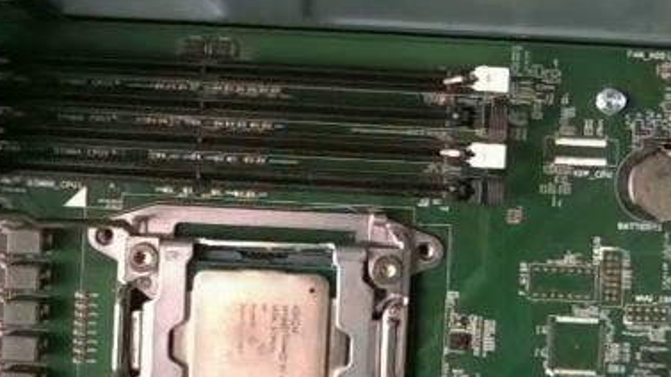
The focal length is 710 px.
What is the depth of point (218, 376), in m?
0.198
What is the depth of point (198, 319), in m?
0.198
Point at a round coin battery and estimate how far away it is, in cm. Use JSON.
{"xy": [661, 184], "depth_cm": 19.9}
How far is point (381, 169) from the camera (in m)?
0.203
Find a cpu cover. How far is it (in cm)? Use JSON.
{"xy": [137, 344], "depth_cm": 20.1}
